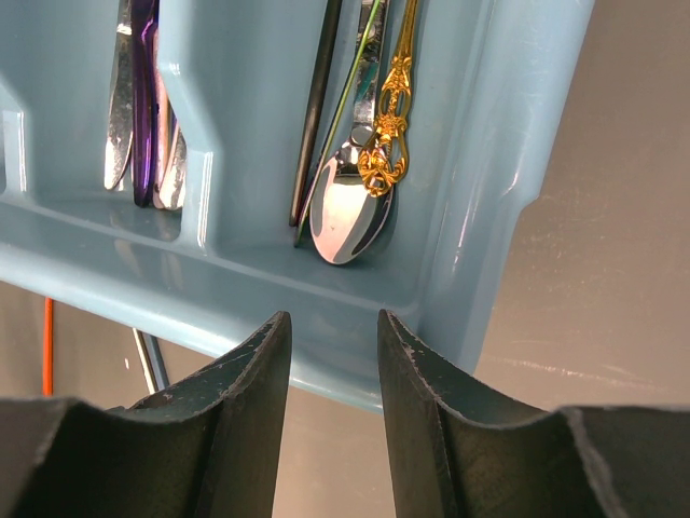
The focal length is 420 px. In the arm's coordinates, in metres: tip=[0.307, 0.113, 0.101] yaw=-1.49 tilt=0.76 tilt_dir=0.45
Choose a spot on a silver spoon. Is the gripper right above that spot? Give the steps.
Silver spoon: at (346, 216)
Where the gripper would land: (372, 287)
Gap right in the picture ≈ -0.017 m
Gap up in the picture ≈ 0.033 m
Picture right, in the arm's axes = (cos(yaw), sin(yaw)) = (cos(-1.49), sin(-1.49)) = (0.081, -0.997)
Picture up, in the arm's axes = (-sin(yaw), cos(yaw)) = (0.997, 0.081)
Move = gap right × picture right + gap up × picture up = -0.017 × (0.081, -0.997) + 0.033 × (0.997, 0.081) = (0.032, 0.020) m
Goal = tip + move = (0.307, 0.113) + (0.032, 0.020) = (0.339, 0.133) m
Distance to move = √(0.032² + 0.020²) = 0.038 m
Lined up (within 0.02 m)? 0.038 ≥ 0.02, so no
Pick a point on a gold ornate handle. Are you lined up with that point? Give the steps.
Gold ornate handle: at (380, 175)
Where the gripper would land: (372, 287)
Gap right in the picture ≈ -0.002 m
Gap up in the picture ≈ 0.052 m
Picture right, in the arm's axes = (cos(yaw), sin(yaw)) = (cos(-1.49), sin(-1.49)) = (0.081, -0.997)
Picture up, in the arm's axes = (-sin(yaw), cos(yaw)) = (0.997, 0.081)
Move = gap right × picture right + gap up × picture up = -0.002 × (0.081, -0.997) + 0.052 × (0.997, 0.081) = (0.052, 0.006) m
Goal = tip + move = (0.307, 0.113) + (0.052, 0.006) = (0.359, 0.119) m
Distance to move = √(0.052² + 0.006²) = 0.052 m
Lined up (within 0.02 m)? 0.052 ≥ 0.02, so no
